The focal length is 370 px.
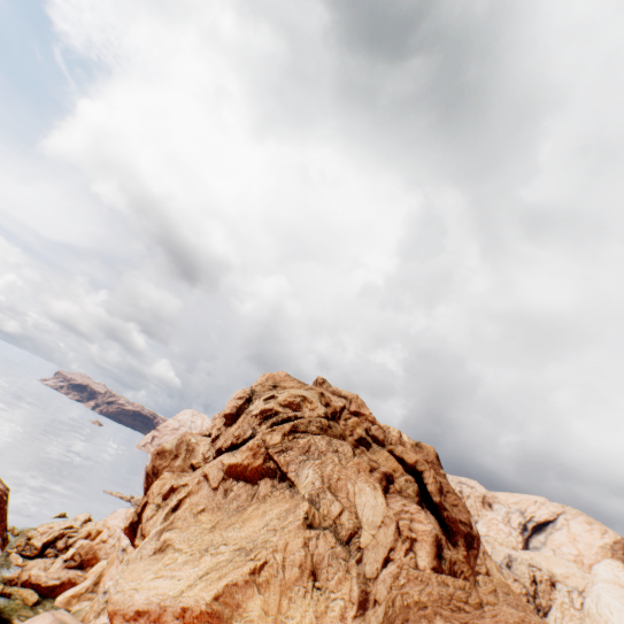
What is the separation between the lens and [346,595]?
82.5ft

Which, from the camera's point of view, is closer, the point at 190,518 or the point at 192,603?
the point at 192,603

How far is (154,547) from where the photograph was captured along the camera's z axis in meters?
26.5

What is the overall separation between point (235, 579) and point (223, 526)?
508 cm

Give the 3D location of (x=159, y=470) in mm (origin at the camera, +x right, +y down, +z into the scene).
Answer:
(-20348, 22046, 46781)

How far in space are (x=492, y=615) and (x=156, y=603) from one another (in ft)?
71.3

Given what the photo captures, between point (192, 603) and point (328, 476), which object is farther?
point (328, 476)

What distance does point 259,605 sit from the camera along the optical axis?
75.5 ft

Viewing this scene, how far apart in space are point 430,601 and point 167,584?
60.1 feet

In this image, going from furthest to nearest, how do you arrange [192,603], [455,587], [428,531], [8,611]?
1. [8,611]
2. [428,531]
3. [455,587]
4. [192,603]

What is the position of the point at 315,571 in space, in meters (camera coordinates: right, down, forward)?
(0.21, 19.51, 25.67)

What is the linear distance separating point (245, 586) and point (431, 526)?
734 inches

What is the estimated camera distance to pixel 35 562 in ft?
156

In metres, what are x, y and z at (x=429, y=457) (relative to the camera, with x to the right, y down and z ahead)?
(15.16, 20.03, 47.25)

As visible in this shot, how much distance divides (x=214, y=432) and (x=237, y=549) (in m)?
13.2

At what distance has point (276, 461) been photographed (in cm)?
3228

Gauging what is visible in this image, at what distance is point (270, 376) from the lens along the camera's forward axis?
42.3 m

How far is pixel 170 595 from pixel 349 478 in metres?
16.3

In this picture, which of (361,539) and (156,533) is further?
(361,539)

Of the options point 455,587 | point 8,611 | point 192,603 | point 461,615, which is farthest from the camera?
point 8,611

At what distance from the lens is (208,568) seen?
967 inches

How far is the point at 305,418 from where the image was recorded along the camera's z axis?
3642 centimetres

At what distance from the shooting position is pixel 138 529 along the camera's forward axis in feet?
114
